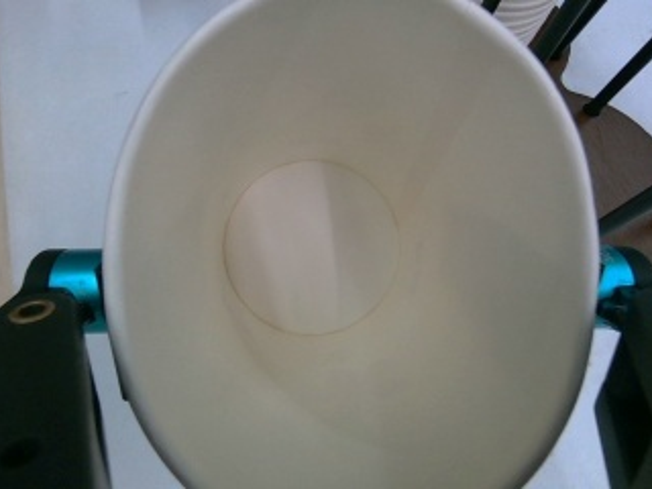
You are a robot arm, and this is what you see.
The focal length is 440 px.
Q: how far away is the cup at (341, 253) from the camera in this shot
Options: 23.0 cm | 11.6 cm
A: 11.6 cm
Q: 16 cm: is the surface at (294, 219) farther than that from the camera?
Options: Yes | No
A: No
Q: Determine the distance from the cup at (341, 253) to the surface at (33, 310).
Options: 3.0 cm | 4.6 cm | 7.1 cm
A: 7.1 cm
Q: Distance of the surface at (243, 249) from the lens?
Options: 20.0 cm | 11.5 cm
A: 11.5 cm
